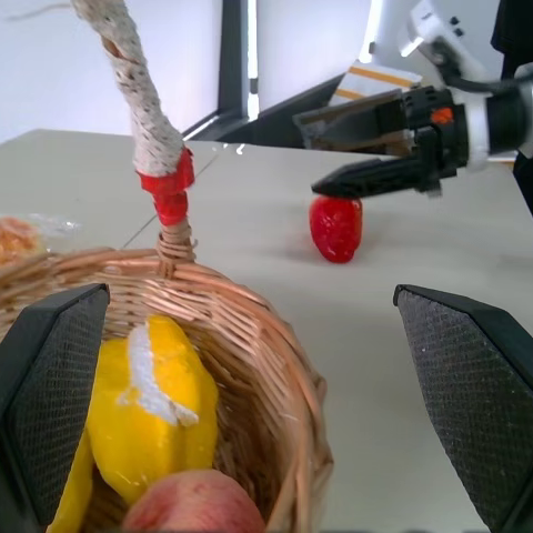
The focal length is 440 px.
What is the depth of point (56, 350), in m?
0.073
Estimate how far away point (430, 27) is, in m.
0.267
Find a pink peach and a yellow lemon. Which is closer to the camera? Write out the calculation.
Pink peach: pixel (195, 506), depth ≈ 14.8 cm
Yellow lemon: pixel (156, 412), depth ≈ 19.6 cm
Comparison: 14.8 < 19.6
Closer: pink peach
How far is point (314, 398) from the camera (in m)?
0.153
